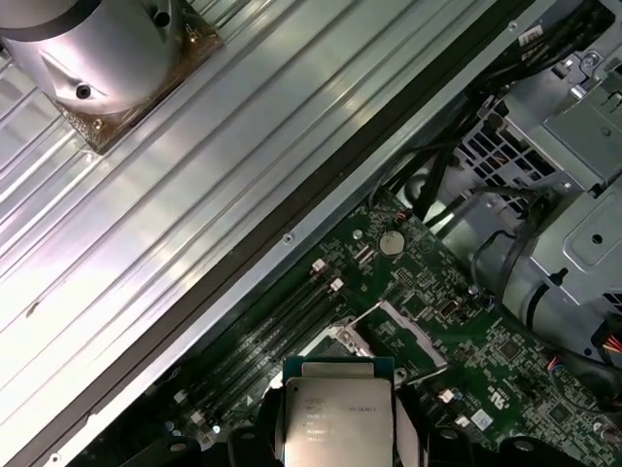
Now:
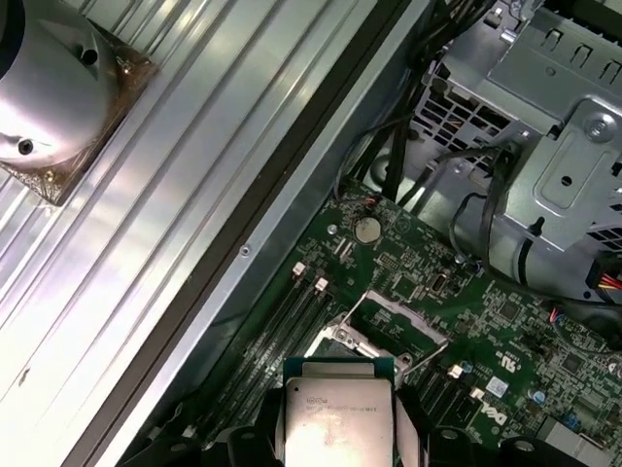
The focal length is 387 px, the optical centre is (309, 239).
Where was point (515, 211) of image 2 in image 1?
[541, 257]
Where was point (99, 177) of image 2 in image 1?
[144, 135]
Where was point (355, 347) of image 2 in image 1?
[355, 352]
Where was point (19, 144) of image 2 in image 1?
[78, 88]
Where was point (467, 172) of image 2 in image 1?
[499, 209]
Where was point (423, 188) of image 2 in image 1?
[452, 214]
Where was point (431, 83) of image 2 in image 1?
[487, 117]
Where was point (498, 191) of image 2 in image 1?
[528, 234]
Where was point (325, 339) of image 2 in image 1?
[327, 337]
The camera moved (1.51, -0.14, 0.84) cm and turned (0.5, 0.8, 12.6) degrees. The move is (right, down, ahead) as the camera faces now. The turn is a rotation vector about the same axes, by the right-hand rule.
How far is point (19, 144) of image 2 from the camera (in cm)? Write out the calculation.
Same point in image 1: (78, 88)
Lens distortion: small
Corrected for the turn = (78, 88) rotated by (-0.5, -0.8, -12.6) degrees = (44, 145)
Disparity in x = 44 - 19 = 25 px
Pixels from centre = 44 - 309 = -265 px
Depth = (focal length * move right - pixels from centre * move ahead) / disparity = (387 * 1.51 - (-265) * 0.84) / 25 = (584.37 - (-222.6)) / 25 = 806.97 / 25 = 32.3 cm
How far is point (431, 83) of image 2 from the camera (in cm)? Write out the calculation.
Same point in image 1: (487, 117)
Lens distortion: small
Corrected for the turn = (487, 117) rotated by (-0.5, -0.8, -12.6) degrees = (450, 86)
Disparity in x = 450 - 431 = 19 px
Pixels from centre = 450 - 309 = 141 px
Depth = (focal length * move right - pixels from centre * move ahead) / disparity = (387 * 1.51 - 141 * 0.84) / 19 = (584.37 - 118.44) / 19 = 465.93 / 19 = 24.5 cm
